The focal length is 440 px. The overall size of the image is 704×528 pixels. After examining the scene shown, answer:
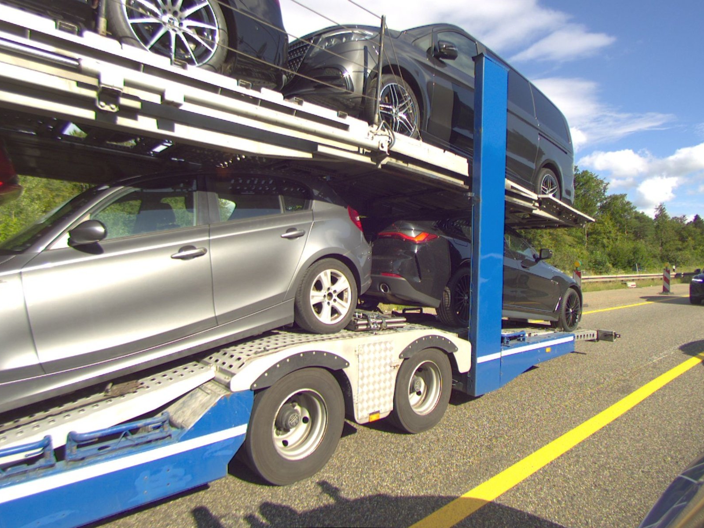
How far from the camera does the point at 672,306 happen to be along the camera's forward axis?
14572mm

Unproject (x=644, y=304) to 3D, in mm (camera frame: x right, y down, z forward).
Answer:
(9849, 1316, 14978)

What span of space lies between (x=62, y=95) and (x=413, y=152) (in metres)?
2.67

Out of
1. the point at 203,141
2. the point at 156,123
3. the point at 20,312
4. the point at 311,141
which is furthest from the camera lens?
the point at 311,141

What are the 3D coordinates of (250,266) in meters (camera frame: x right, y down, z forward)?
(-0.73, 0.02, 3.10)

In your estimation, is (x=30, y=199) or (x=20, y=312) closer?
(x=20, y=312)

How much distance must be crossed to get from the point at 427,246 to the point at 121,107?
3072mm

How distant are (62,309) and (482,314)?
3.58 metres

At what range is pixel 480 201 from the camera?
4473 millimetres

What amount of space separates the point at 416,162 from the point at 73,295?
2873 mm

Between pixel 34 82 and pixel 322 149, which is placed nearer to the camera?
pixel 34 82

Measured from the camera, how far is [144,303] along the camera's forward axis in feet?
8.63

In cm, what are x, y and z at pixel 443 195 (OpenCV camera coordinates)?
(127, -91, 607)

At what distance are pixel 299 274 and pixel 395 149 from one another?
124 centimetres

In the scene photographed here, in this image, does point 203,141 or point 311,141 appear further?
point 311,141

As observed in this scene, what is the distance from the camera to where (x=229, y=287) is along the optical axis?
119 inches

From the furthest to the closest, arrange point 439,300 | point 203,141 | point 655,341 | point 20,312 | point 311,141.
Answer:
point 655,341
point 439,300
point 311,141
point 203,141
point 20,312

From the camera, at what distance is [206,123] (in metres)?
2.70

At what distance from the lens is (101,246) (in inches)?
101

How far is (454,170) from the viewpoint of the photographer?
173 inches

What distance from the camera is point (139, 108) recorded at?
2.35m

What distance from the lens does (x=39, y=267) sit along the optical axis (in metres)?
2.41

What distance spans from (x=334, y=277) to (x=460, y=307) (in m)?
1.74
